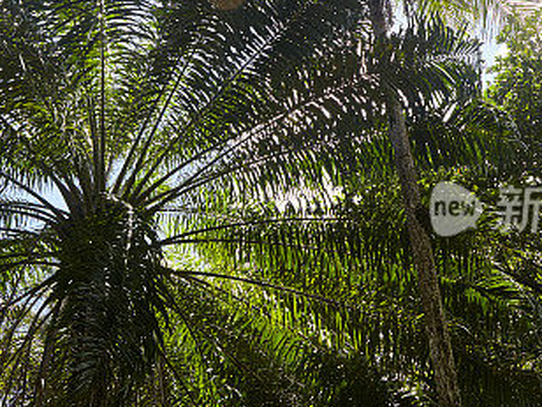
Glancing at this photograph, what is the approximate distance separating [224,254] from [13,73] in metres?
3.15

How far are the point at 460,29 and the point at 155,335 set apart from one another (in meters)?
5.55

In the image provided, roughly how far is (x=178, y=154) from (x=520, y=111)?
13.9 ft

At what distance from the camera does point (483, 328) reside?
8.32m

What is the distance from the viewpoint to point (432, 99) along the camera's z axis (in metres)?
8.17

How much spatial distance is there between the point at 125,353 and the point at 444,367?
2.64 m

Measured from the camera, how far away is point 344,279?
8385 mm

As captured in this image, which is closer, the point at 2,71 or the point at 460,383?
the point at 2,71

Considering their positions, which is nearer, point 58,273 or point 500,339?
point 58,273

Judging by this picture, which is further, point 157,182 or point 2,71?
point 157,182

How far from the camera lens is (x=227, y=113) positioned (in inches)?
315

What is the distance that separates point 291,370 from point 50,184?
127 inches

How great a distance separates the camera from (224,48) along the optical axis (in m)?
7.49

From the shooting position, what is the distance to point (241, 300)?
882 cm

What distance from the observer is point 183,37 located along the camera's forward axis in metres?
7.39

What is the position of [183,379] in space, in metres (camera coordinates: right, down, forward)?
(-0.95, 1.90, 8.81)

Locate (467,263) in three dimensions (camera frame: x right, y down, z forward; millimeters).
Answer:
(1808, 570, 8267)

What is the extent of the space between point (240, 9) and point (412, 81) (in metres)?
1.73

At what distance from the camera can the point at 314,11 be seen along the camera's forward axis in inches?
303

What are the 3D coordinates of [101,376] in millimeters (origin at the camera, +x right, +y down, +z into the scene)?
(-1258, 1283, 5955)

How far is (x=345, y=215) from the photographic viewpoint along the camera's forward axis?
7883mm
